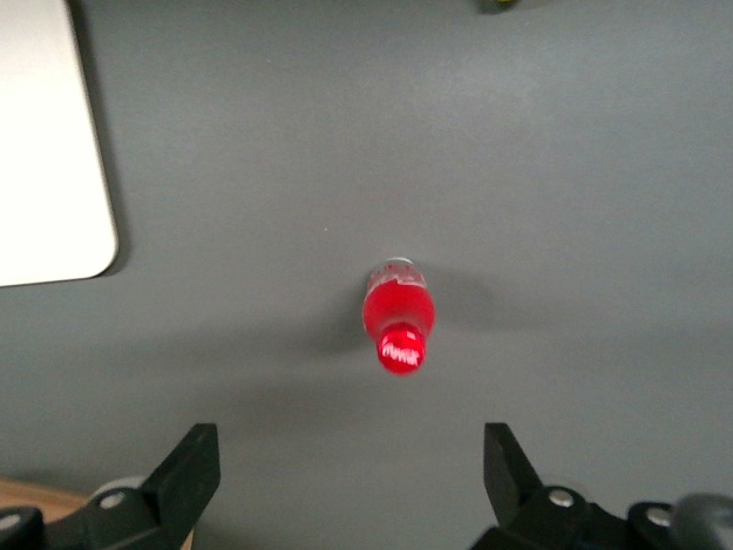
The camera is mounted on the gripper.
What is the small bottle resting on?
A plain grey surface
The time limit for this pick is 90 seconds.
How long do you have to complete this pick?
I have 90 seconds to complete this pick.
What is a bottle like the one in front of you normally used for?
It is normally used for holding a drink.
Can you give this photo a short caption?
A small red bottle sits between the open black jaws of a gripper and a pale flat object.
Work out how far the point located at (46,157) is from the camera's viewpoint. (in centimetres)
It's about 40.0 centimeters away.
